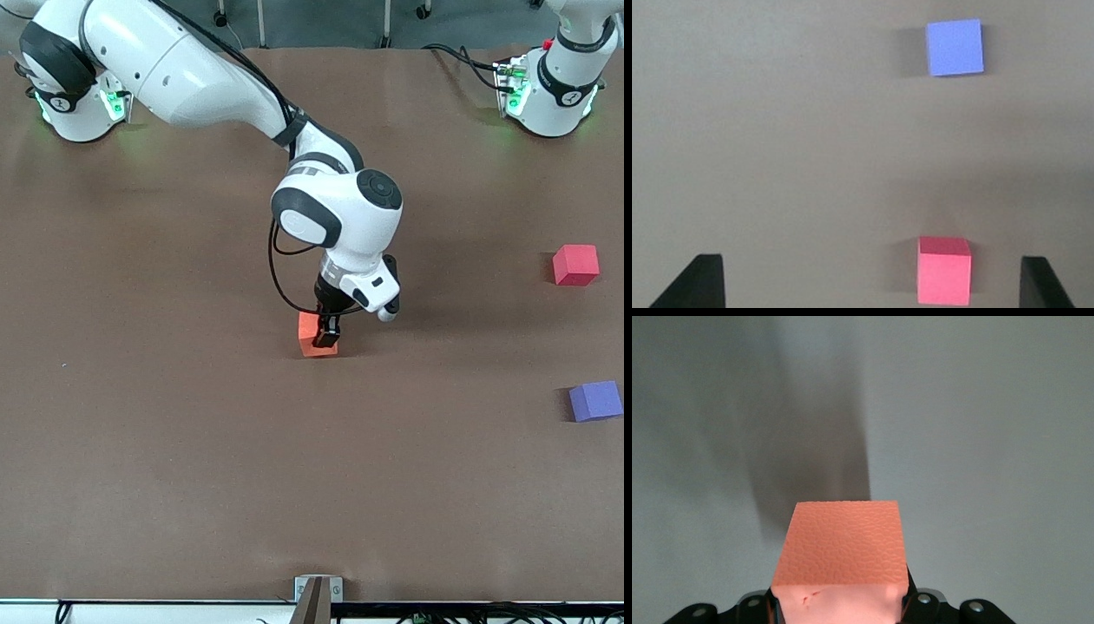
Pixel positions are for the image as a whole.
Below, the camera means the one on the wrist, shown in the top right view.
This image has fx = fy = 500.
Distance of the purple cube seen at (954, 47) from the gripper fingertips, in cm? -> 43.5 cm
